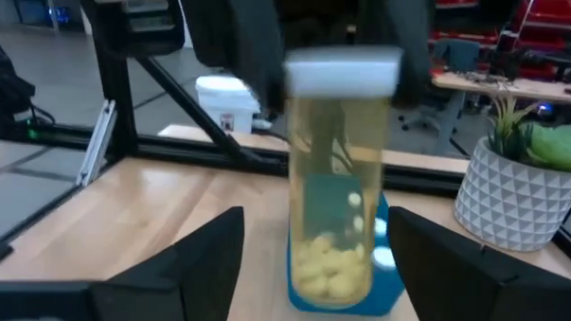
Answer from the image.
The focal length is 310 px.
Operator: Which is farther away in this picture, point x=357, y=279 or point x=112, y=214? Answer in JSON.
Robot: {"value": "point x=112, y=214"}
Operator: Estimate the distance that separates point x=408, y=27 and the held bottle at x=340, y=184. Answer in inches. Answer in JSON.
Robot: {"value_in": 1.6}
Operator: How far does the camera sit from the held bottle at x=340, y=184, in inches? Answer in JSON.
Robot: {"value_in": 2.9}
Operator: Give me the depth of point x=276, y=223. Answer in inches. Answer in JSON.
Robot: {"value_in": 17.2}
